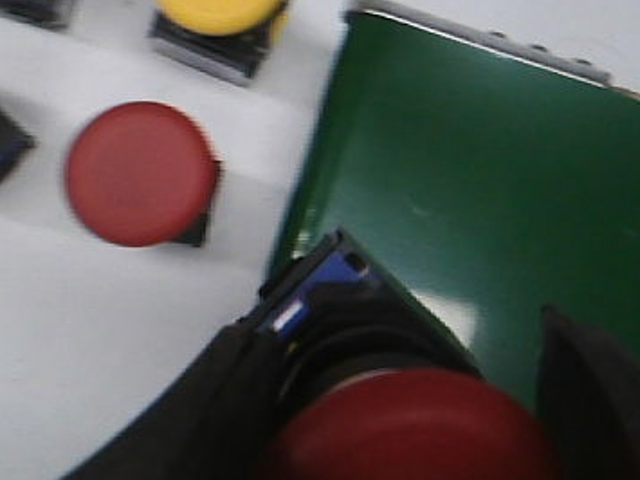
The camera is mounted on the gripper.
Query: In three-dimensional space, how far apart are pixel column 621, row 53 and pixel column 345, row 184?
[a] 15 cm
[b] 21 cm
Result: a
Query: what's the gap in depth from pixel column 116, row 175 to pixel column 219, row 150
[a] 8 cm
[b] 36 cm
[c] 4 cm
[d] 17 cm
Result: a
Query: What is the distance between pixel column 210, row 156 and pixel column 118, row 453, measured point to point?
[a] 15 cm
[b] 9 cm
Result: a
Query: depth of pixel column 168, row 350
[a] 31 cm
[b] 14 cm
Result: a
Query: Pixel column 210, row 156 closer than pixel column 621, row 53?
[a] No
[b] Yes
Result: b
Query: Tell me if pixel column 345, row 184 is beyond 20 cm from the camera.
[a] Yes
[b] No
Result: a
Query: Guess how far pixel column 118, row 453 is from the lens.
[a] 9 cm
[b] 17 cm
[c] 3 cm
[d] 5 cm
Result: a
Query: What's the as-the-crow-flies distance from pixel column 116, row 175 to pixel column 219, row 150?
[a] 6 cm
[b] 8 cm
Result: b
